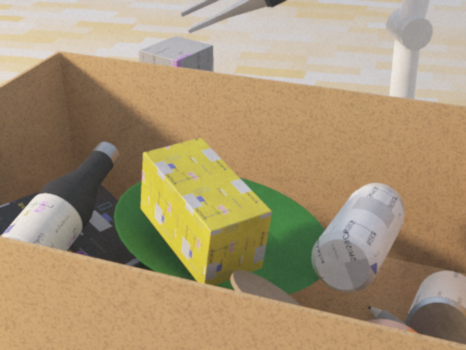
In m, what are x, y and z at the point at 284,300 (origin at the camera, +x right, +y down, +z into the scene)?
(0.047, 0.114, 0.699)

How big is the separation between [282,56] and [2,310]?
1056mm

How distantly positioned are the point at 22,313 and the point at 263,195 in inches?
13.03

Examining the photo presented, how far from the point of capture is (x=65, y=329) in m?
0.647

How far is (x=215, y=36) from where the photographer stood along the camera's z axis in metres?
1.727

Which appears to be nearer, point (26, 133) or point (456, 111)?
point (456, 111)

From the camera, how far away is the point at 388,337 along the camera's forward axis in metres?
0.524

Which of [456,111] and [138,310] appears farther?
[456,111]

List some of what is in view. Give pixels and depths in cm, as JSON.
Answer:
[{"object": "box", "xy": [204, 211], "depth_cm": 68.3}]

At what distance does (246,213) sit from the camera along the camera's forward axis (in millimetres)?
687

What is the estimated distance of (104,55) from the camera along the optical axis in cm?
162.5

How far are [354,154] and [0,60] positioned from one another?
96.4cm

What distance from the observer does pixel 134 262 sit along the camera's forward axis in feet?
2.867

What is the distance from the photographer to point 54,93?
3.328 feet

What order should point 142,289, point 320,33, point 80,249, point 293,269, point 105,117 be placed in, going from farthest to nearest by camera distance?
point 320,33 → point 105,117 → point 80,249 → point 293,269 → point 142,289

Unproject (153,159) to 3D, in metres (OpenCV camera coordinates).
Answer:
(-0.076, -0.015, 0.738)

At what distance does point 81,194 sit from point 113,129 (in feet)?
0.820

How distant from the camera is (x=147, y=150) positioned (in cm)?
103.1
